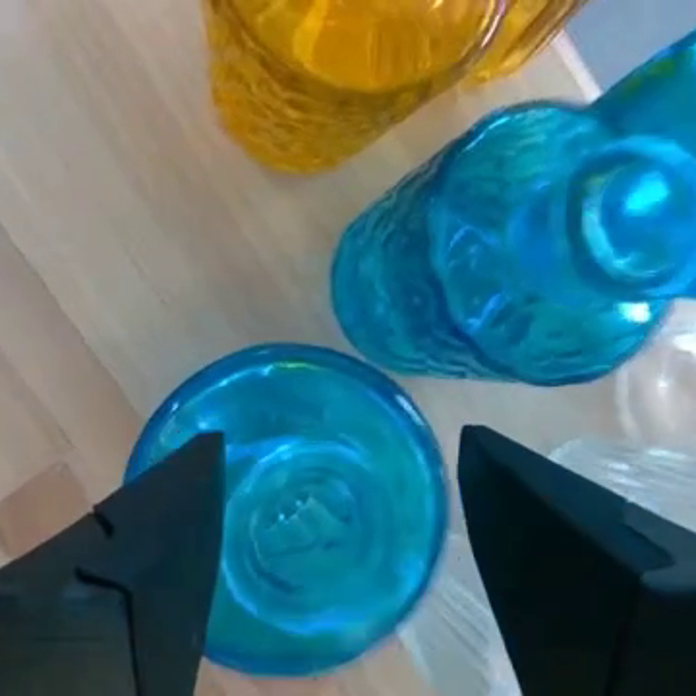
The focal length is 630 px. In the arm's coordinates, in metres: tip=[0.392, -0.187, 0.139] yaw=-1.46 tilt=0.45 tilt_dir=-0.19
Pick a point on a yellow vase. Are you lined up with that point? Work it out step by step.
Yellow vase: pixel (331, 66)
Going straight down, the gripper lands at: (333, 451)
Error right in the picture ≈ 0.003 m
Error up in the picture ≈ 0.082 m
Picture right, in the arm's axes = (cos(yaw), sin(yaw)) = (cos(-1.46), sin(-1.46)) = (0.111, -0.994)
Picture up, in the arm's axes = (-sin(yaw), cos(yaw)) = (0.994, 0.111)
Move = error right * picture right + error up * picture up = 0.003 * (0.111, -0.994) + 0.082 * (0.994, 0.111) = (0.082, 0.006) m
New position = tip + move = (0.392, -0.187) + (0.082, 0.006) = (0.474, -0.181) m
Distance to move = sqrt(0.082^2 + 0.006^2) = 0.082 m
Lined up (within 0.02 m)? 0.082 >= 0.02, so no
